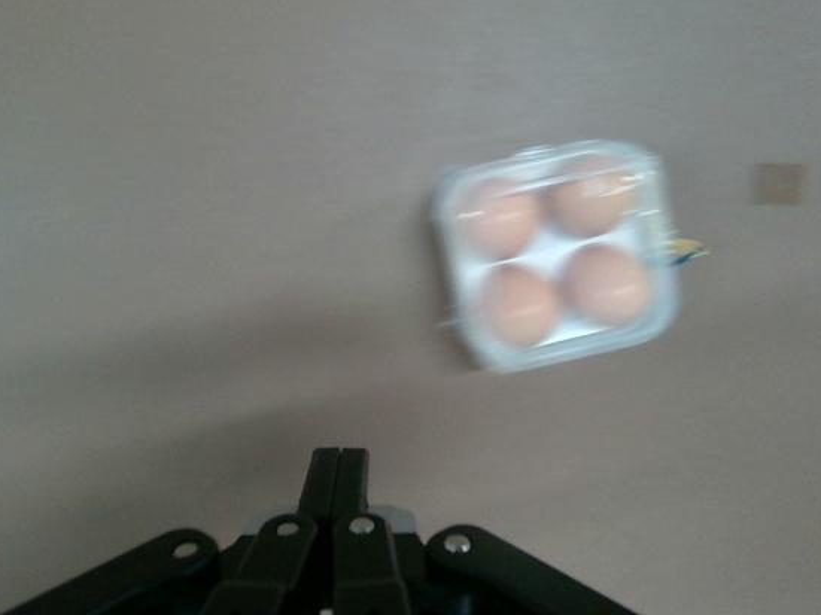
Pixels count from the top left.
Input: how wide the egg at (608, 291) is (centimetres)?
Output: Approx. 4.3cm.
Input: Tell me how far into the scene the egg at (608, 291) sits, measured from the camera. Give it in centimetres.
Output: Approx. 26.9cm.
